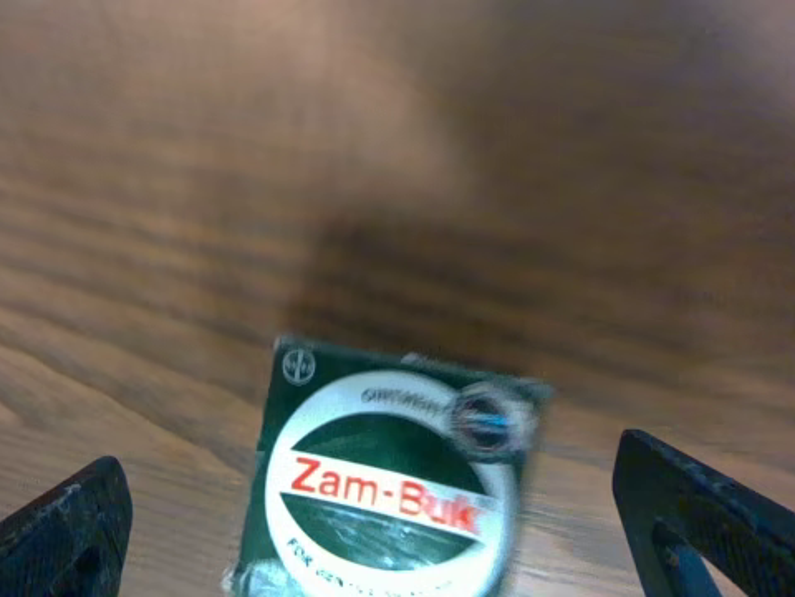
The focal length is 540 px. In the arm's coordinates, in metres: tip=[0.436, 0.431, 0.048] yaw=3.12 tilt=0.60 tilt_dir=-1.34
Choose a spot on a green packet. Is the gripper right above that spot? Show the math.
Green packet: at (396, 440)
Going straight down, the gripper lands at: (374, 470)
Error right in the picture ≈ 0.005 m
Error up in the picture ≈ 0.007 m
Picture right, in the arm's axes = (cos(yaw), sin(yaw)) = (cos(3.12), sin(3.12)) = (-1.000, 0.022)
Picture up, in the arm's axes = (-sin(yaw), cos(yaw)) = (-0.022, -1.000)
Move = error right × picture right + error up × picture up = 0.005 × (-1.000, 0.022) + 0.007 × (-0.022, -1.000) = (-0.005, -0.007) m
New position = tip + move = (0.436, 0.431) + (-0.005, -0.007) = (0.431, 0.424) m
Length of the move = √((-0.005)² + (-0.007)²) = 0.009 m
Lined up (within 0.02 m)? 0.009 < 0.02, so yes
